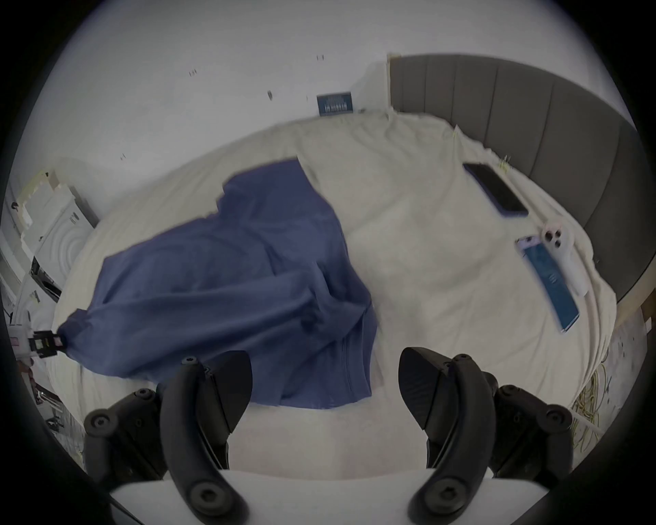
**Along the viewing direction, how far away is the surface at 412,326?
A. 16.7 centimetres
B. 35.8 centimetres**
A

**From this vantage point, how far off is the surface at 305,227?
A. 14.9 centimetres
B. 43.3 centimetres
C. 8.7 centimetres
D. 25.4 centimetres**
D

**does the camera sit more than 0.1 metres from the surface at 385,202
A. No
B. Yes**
B

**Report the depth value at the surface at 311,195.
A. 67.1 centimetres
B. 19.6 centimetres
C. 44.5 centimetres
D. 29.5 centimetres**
D

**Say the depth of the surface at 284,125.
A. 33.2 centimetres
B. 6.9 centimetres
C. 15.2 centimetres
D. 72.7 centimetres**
D

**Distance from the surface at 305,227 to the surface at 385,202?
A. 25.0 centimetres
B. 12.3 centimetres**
B

